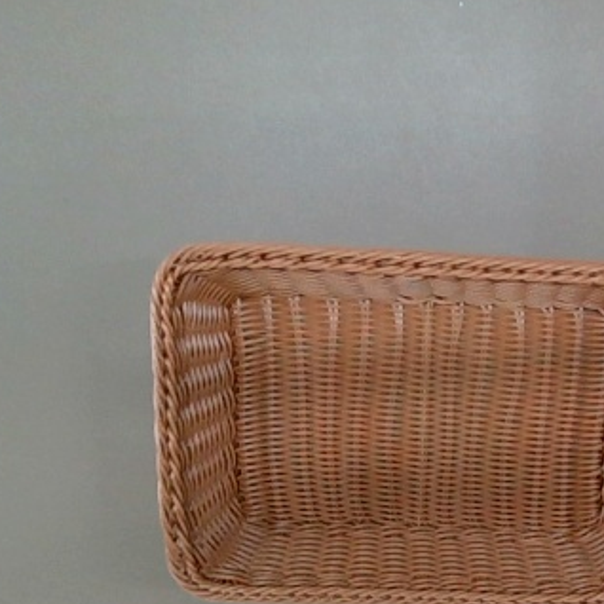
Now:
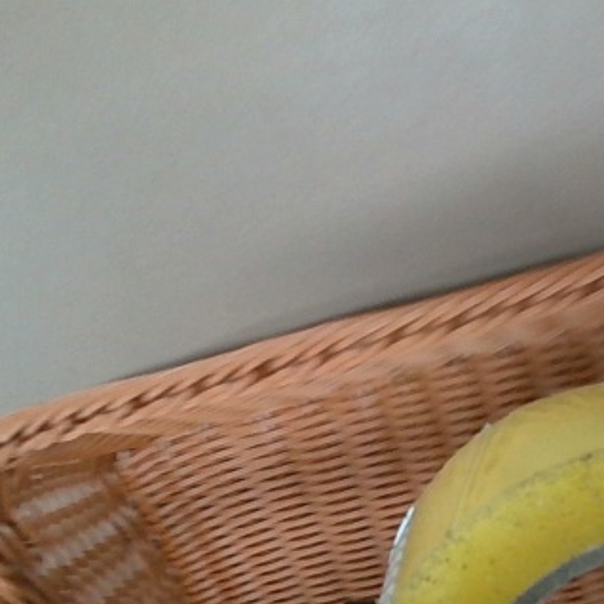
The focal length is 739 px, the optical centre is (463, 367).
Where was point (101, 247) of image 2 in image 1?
[281, 178]
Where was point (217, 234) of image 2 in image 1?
[351, 194]
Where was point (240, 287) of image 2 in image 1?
[351, 227]
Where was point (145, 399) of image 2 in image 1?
[309, 259]
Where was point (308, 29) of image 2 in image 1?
[443, 111]
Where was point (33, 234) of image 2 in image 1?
[244, 157]
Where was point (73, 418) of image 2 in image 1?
[261, 257]
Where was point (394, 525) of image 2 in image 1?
[385, 393]
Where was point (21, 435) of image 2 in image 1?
[227, 257]
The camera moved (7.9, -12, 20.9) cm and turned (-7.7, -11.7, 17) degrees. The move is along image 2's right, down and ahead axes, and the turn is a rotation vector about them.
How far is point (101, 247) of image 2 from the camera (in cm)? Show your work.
Same point in image 1: (281, 178)
Lens distortion: small
Corrected for the turn = (281, 178) rotated by (7.7, 11.7, -17) degrees = (368, 119)
Parallax in x = 368 - 101 = 267 px
Pixels from centre = 368 - 463 = -95 px
Depth = (focal length * move right - pixels from centre * move ahead) / parallax = (739 * 7.9 - (-95) * 20.9) / 267 = (5838.1 - (-1985.5)) / 267 = 7823.6 / 267 = 29.3 cm
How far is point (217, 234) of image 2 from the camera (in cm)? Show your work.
Same point in image 1: (351, 194)
Lens distortion: small
Corrected for the turn = (351, 194) rotated by (7.7, 11.7, -17) degrees = (438, 110)
Parallax in x = 438 - 217 = 221 px
Pixels from centre = 438 - 463 = -25 px
Depth = (focal length * move right - pixels from centre * move ahead) / parallax = (739 * 7.9 - (-25) * 20.9) / 221 = (5838.1 - (-522.5)) / 221 = 6360.6 / 221 = 28.8 cm
